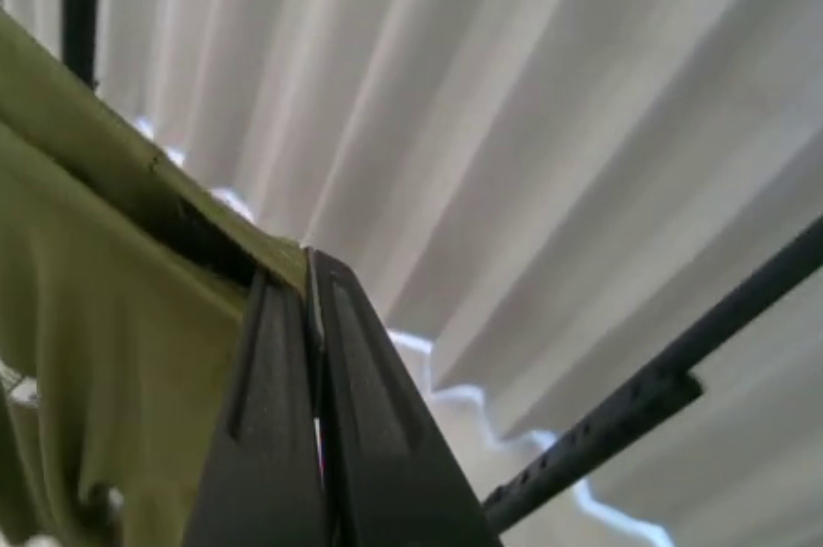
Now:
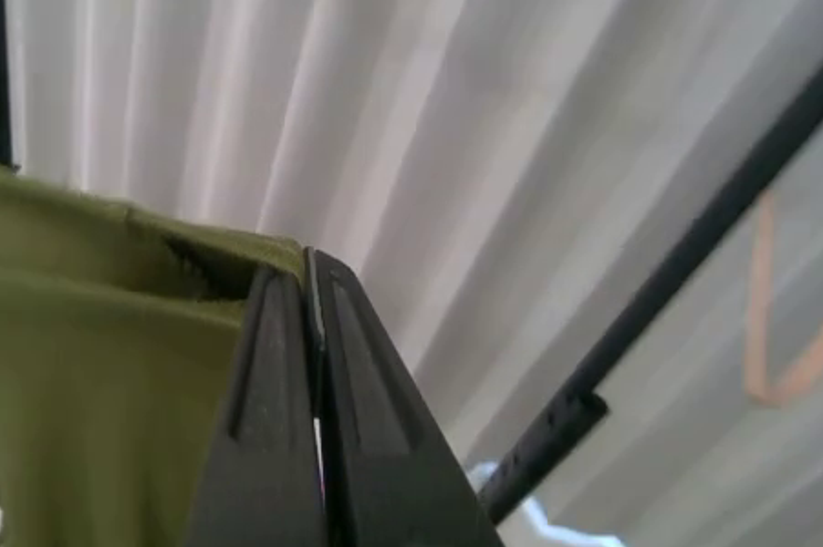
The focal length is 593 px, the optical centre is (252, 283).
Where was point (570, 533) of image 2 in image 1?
[616, 515]
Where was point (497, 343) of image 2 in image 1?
[567, 315]
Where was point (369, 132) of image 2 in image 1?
[461, 78]
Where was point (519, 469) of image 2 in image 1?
[589, 440]
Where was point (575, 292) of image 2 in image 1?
[664, 271]
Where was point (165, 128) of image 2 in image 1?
[245, 59]
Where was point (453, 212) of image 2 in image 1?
[541, 172]
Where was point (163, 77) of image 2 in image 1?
[249, 4]
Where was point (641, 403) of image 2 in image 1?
[716, 395]
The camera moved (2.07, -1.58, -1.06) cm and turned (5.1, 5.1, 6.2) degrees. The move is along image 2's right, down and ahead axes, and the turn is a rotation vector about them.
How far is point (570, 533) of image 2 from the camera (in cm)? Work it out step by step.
Match in image 1: (616, 515)
Lens distortion: small
Without the rotation = (616, 515) rotated by (-5.1, -5.1, -6.2) degrees = (583, 526)
Parallax in x = 583 - 570 = 13 px
Pixels from centre = 583 - 252 = 331 px
Depth = (focal length * move right - pixels from centre * move ahead) / parallax = (593 * 2.07 - 331 * (-1.06)) / 13 = (1227.51 - (-350.86)) / 13 = 1578.37 / 13 = 121.4 cm
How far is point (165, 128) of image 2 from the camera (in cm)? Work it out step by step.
Match in image 1: (245, 59)
Lens distortion: small
Without the rotation = (245, 59) rotated by (-5.1, -5.1, -6.2) degrees = (172, 121)
Parallax in x = 172 - 165 = 7 px, too small to triangulate
Depth by eye ≈ 144.0 cm
